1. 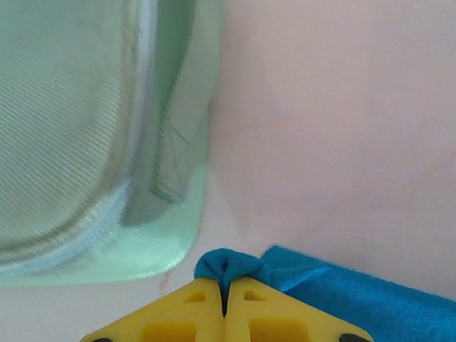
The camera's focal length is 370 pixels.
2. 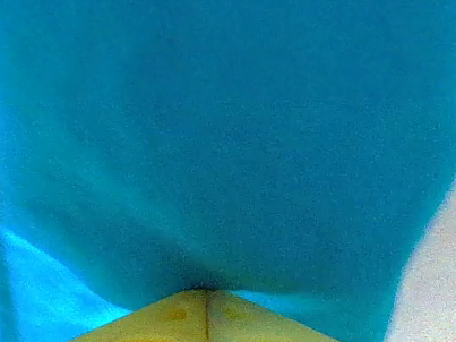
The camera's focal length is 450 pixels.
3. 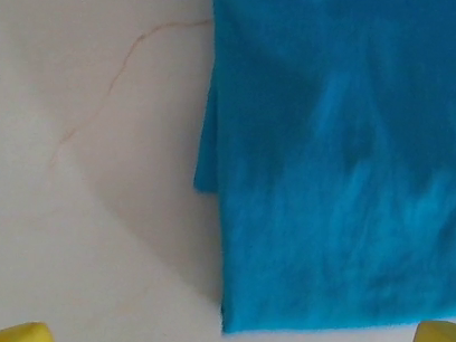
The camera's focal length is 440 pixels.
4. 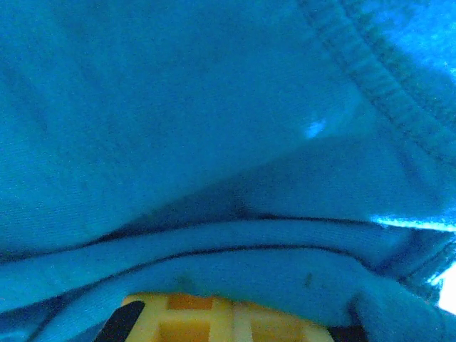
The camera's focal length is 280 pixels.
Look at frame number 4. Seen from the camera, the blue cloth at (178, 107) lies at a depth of 3 inches.
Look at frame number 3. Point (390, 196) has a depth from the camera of 6 inches.
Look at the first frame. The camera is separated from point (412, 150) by 7 inches.
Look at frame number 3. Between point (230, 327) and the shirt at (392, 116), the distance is 4 inches.
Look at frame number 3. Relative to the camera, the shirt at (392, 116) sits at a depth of 6 inches.
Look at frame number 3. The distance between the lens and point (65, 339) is 7 inches.
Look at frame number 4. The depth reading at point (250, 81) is 3 inches.
